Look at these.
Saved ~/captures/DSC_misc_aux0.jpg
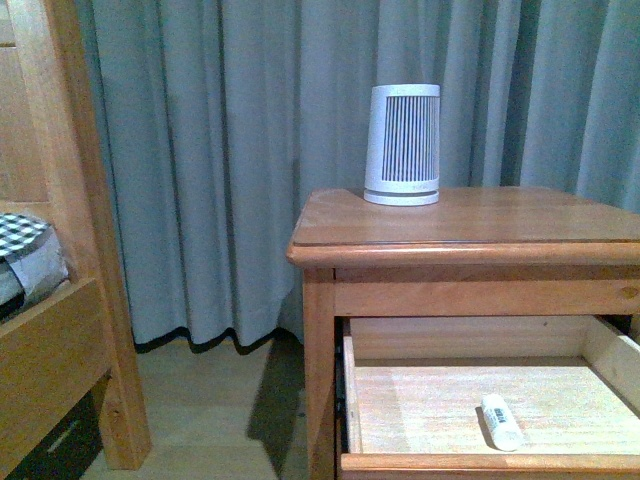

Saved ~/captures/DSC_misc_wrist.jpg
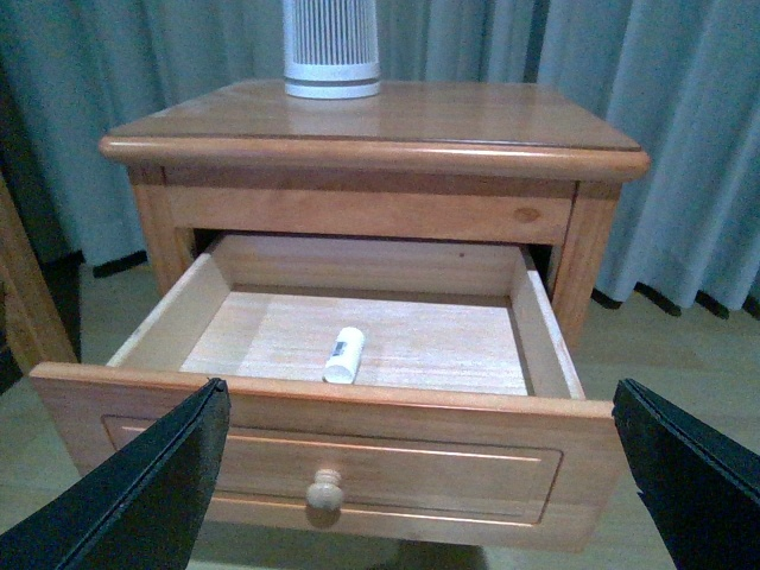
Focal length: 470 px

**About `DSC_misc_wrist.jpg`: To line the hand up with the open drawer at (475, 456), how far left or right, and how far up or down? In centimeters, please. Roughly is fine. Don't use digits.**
Five centimetres right, then seventeen centimetres down.

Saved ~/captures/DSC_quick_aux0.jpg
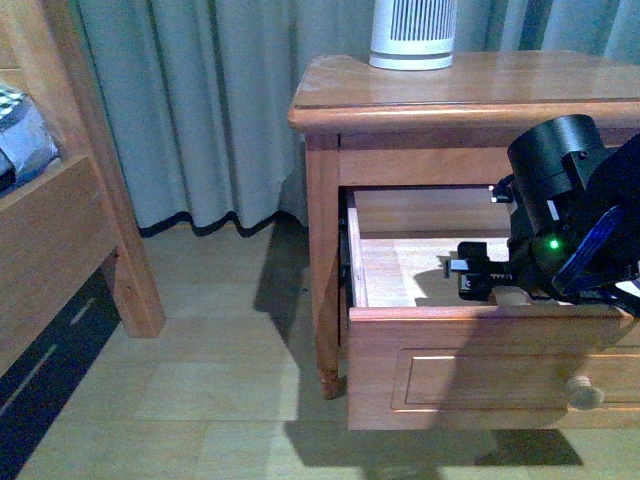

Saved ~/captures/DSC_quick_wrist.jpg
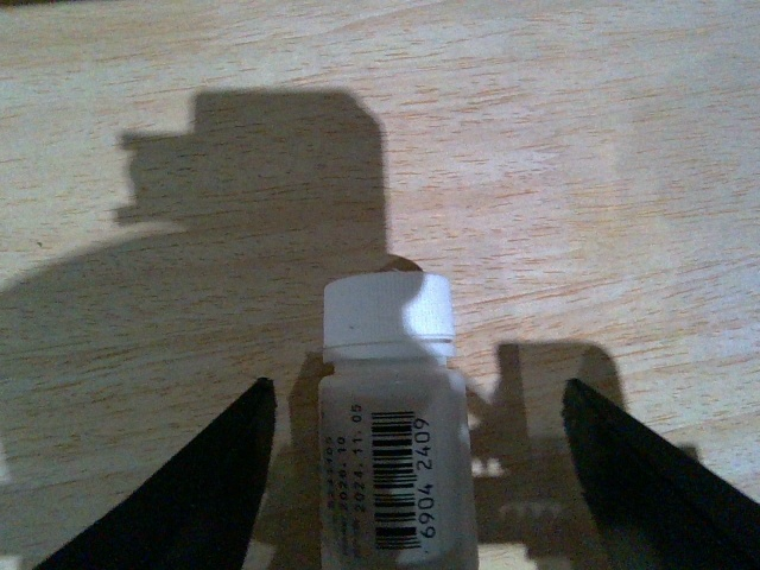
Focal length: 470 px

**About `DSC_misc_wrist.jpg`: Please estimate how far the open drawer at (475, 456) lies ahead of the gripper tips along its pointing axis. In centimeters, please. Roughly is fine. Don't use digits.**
Thirteen centimetres.

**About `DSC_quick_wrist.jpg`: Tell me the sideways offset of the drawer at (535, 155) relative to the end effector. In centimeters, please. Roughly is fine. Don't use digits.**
Three centimetres right.

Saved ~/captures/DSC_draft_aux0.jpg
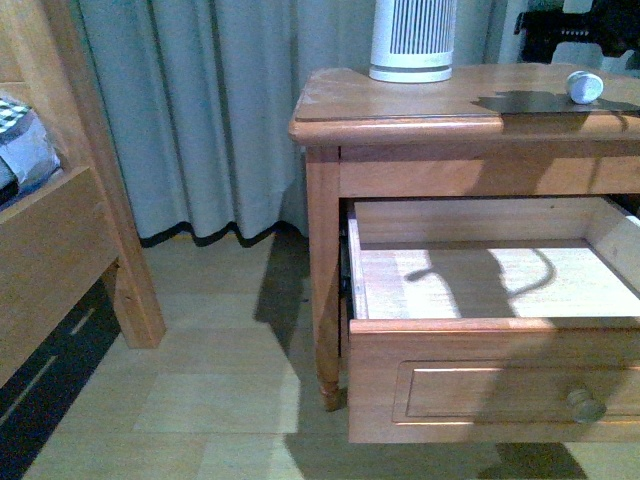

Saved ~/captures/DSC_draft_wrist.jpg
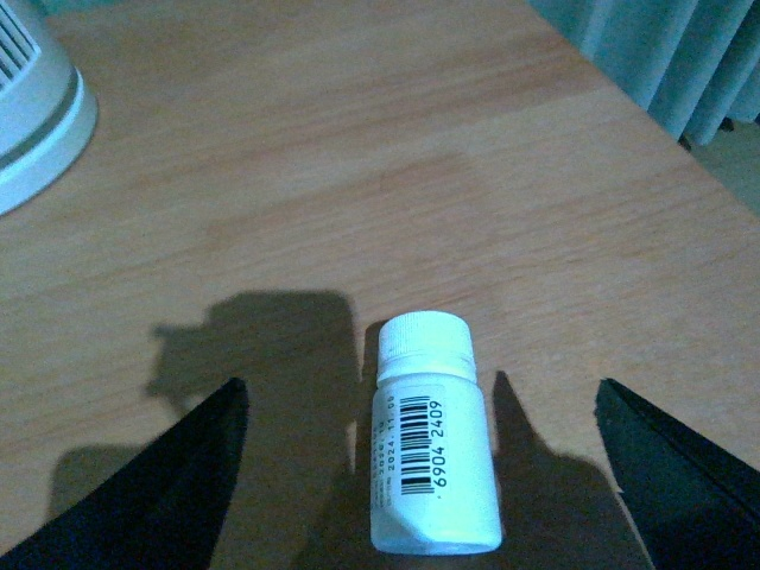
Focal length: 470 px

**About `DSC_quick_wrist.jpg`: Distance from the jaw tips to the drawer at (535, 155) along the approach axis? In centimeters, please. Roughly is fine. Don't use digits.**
Five centimetres.

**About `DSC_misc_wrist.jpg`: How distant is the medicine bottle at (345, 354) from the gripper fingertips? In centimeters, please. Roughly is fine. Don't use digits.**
Thirty-three centimetres.

